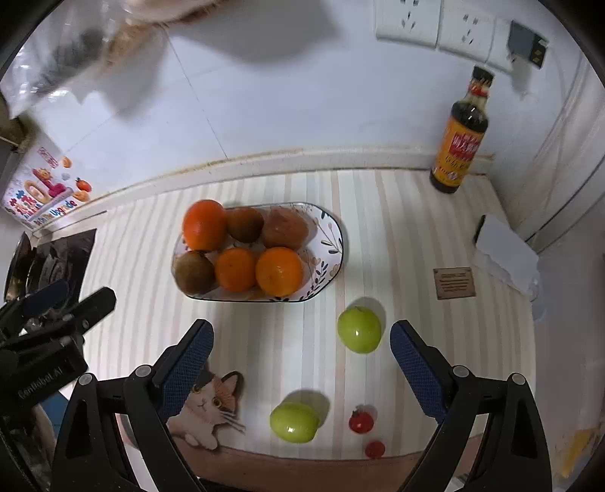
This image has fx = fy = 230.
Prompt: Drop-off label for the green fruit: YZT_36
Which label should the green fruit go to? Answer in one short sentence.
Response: The green fruit should go to YZT_36.

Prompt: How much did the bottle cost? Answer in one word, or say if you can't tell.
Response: Unknown

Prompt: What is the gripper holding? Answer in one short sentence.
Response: The gripper isn't holding anything.

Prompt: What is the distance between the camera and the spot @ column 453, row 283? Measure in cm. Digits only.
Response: 30

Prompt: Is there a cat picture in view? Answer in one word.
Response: Yes

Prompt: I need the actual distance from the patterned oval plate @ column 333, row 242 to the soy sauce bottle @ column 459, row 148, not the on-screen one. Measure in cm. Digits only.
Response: 25

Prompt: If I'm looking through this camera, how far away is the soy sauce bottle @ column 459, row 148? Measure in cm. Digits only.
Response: 27

